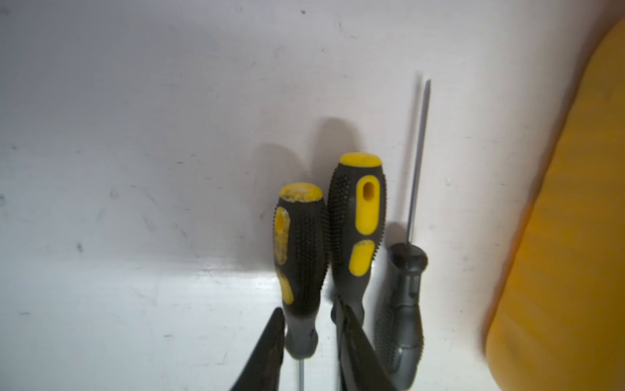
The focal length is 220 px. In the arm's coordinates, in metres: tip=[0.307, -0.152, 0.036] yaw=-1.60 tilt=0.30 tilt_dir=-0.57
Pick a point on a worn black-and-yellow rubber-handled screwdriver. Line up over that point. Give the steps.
Worn black-and-yellow rubber-handled screwdriver: at (299, 257)
Where the gripper would land: (310, 311)
Offset right in the picture ≈ -0.005 m
Offset up in the picture ≈ 0.027 m
Picture right, in the arm's axes = (cos(yaw), sin(yaw)) = (cos(-1.60), sin(-1.60)) = (-0.029, -1.000)
Picture up, in the arm's axes = (-sin(yaw), cos(yaw)) = (1.000, -0.029)
Move = offset right · picture right + offset up · picture up = -0.005 · (-0.029, -1.000) + 0.027 · (1.000, -0.029) = (0.027, 0.004) m
Goal = tip + move = (0.307, -0.152) + (0.027, 0.004) = (0.334, -0.148) m
Distance to move = √(0.027² + 0.004²) = 0.027 m
Lined up to begin with (within 0.02 m)? 0.027 ≥ 0.02, so no
